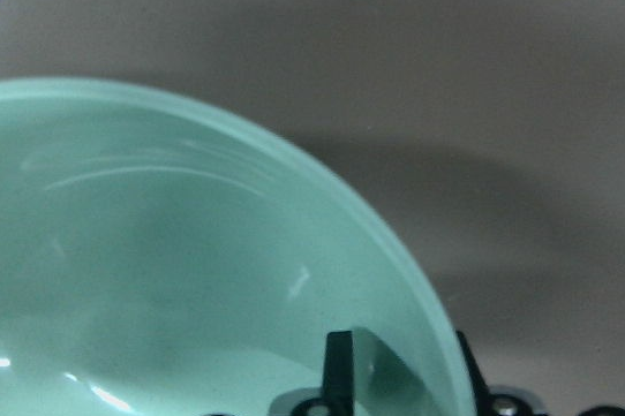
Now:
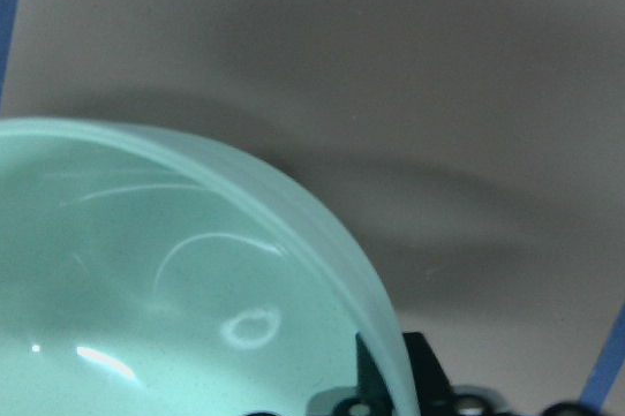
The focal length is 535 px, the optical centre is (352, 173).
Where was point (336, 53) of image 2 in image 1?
[349, 57]
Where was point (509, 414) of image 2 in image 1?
on the gripper
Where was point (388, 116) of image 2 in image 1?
[406, 127]
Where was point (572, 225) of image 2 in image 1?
[609, 246]
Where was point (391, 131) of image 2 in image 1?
[409, 143]
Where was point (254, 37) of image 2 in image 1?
[258, 40]
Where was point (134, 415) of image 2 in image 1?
out of view
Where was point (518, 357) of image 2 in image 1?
[549, 392]
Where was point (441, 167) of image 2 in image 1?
[464, 183]
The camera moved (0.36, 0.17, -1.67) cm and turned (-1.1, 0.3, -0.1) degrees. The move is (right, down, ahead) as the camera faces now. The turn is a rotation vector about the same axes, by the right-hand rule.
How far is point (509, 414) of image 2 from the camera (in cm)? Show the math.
In image 1: it moves with the camera, so can't triangulate
Depth by eye ~ 11.5 cm
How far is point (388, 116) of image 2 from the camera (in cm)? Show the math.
In image 1: (406, 127)
Lens distortion: small
Without the rotation = (406, 127) rotated by (1.1, -0.3, 0.1) degrees = (403, 117)
Parallax in x = 403 - 388 = 15 px
Pixels from centre = 403 - 352 = 51 px
Depth = (focal length * move right - pixels from centre * move ahead) / parallax = (535 * 0.36 - 51 * (-1.67)) / 15 = (192.6 - (-85.17)) / 15 = 277.77 / 15 = 18.5 cm
